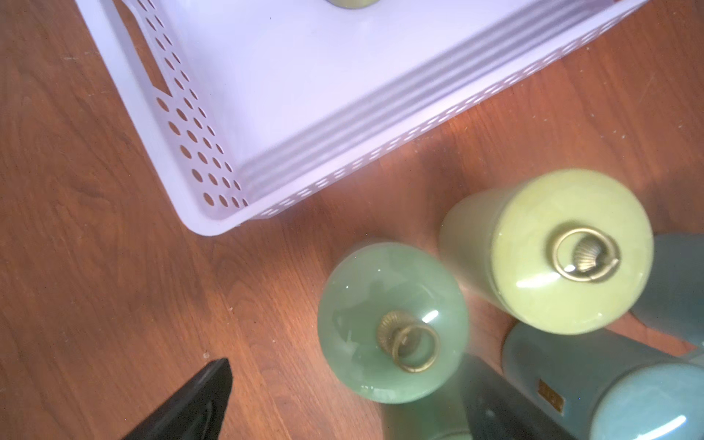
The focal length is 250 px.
**Question:** If a hand at the photo's centre reaches for the yellow canister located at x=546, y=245, does it go left or right?
**Answer:** Right

**Question:** Between the green jar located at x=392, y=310 and the yellow canister, which would max() with key set to pixel x return, the green jar or the yellow canister?
**Answer:** The yellow canister

